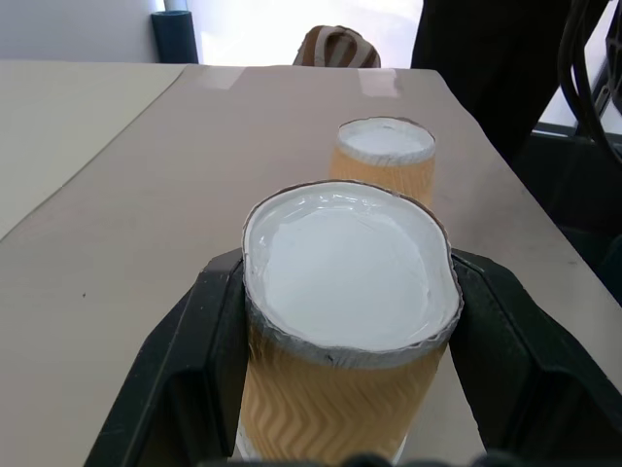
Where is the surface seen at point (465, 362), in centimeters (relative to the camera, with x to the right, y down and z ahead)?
(3.3, 2.7, 8.1)

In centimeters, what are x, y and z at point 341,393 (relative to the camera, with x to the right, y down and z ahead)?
(0.6, 3.2, 7.8)

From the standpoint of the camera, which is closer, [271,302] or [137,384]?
[137,384]

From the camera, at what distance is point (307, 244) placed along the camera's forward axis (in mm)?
99

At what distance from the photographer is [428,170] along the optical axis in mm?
232

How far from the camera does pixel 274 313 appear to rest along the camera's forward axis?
78mm

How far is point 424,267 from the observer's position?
0.301ft

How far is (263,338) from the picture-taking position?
0.078m

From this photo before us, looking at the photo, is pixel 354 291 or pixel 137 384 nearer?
pixel 137 384

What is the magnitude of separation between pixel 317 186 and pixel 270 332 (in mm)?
51

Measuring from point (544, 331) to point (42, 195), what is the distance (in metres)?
0.376

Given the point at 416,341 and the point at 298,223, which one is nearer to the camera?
the point at 416,341

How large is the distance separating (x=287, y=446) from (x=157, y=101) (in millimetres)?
515

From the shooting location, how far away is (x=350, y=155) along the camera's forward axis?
0.684 ft

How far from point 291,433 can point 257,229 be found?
5.0cm

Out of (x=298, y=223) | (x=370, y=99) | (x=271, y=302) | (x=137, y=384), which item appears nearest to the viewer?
(x=137, y=384)

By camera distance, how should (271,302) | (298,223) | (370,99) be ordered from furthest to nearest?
(370,99) → (298,223) → (271,302)

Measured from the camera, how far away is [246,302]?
82mm

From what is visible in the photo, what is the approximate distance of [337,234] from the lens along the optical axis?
10.2 centimetres

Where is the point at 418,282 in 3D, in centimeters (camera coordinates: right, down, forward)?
(2.4, 1.1, 8.8)

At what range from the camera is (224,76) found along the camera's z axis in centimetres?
60.4

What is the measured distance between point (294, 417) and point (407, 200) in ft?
0.208

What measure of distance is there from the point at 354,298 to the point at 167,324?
39mm
